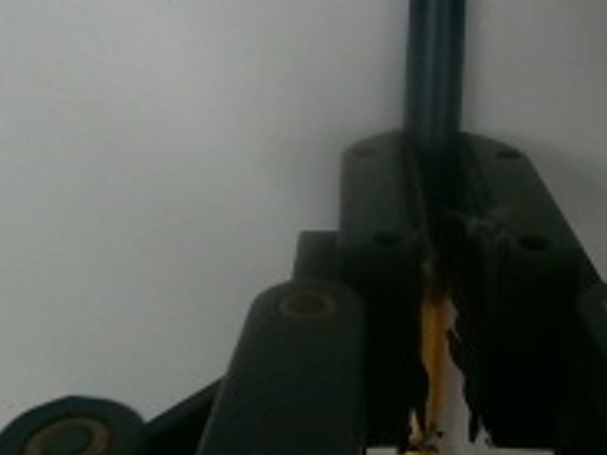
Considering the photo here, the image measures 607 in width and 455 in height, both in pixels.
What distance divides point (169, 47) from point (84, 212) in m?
0.029

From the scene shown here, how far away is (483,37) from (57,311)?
0.258 ft

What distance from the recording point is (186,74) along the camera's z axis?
10.6cm

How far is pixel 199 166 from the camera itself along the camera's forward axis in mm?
110

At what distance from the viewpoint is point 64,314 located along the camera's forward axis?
0.119 meters

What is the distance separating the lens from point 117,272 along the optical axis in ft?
0.380

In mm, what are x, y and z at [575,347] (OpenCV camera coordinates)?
(26, 12, 68)

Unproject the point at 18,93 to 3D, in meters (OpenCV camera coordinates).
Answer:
(-0.042, -0.020, 0.109)

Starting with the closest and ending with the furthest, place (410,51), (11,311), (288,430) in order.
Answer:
(288,430) → (410,51) → (11,311)

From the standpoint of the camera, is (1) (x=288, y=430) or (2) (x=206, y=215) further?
(2) (x=206, y=215)

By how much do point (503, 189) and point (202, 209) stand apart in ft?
0.165

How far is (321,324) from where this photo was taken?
68 millimetres

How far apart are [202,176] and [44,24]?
0.032 meters

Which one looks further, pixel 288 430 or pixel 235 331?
pixel 235 331

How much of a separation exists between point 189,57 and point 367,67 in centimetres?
2.6

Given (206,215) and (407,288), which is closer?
(407,288)

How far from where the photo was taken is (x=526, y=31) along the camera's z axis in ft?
0.330

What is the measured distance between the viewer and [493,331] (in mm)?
72

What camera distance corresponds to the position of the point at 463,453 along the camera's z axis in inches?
4.53

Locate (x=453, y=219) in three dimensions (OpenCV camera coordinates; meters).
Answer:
(0.018, -0.001, 0.086)

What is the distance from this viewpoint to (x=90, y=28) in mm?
105

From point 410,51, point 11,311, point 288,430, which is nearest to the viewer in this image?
point 288,430

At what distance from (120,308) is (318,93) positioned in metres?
0.046
